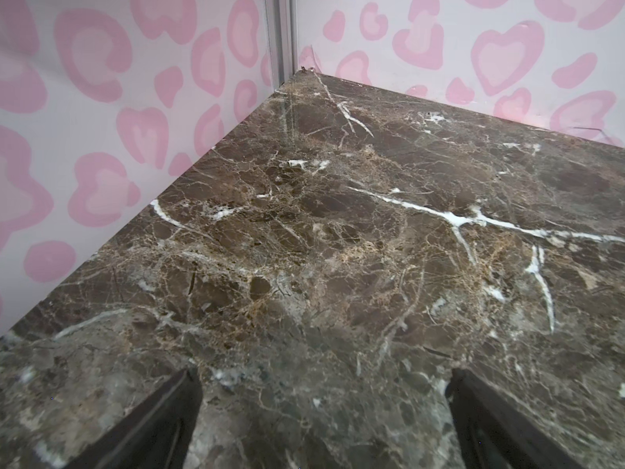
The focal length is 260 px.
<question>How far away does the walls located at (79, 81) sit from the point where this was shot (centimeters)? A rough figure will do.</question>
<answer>About 22cm from the camera.</answer>
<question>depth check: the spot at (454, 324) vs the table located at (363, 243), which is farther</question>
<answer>It's the table located at (363, 243).</answer>
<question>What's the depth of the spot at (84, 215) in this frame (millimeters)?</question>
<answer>The spot at (84, 215) sits about 243mm away.</answer>
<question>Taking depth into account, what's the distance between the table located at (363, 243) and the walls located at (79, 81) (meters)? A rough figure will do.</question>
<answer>Best guess: 0.26m.</answer>
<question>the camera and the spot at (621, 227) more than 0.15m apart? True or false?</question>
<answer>True</answer>
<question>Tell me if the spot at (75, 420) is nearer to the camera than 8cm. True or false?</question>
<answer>False</answer>
